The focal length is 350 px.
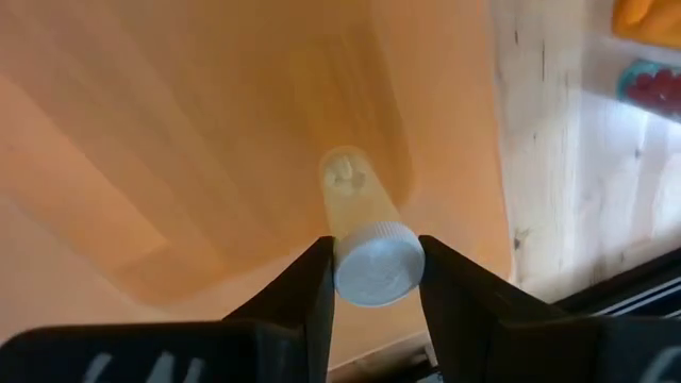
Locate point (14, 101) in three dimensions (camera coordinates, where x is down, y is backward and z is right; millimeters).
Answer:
(-32, -121, -118)

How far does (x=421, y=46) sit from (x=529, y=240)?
0.151 metres

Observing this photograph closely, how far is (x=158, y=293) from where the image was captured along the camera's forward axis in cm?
18.1

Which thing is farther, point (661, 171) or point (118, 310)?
point (661, 171)

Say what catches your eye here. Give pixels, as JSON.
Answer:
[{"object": "small clear medicine bottle", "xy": [351, 186]}]

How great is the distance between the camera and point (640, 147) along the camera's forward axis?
0.199 m

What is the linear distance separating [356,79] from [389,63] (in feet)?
0.049

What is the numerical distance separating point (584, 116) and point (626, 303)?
18.3cm

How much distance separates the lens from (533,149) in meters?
0.182

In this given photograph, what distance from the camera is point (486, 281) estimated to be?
7.3 centimetres

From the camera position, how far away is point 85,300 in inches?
6.89

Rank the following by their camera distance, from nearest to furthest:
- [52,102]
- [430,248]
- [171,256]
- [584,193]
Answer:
[430,248]
[52,102]
[171,256]
[584,193]

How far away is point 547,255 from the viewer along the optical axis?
9.28 inches

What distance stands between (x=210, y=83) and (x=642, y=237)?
11.87 inches

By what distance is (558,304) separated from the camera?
0.270m

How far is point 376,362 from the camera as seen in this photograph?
10.15 inches

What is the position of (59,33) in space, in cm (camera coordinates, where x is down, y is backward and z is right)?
(-5.3, -11.3, -9.6)

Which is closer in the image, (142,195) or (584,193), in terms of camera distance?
(142,195)
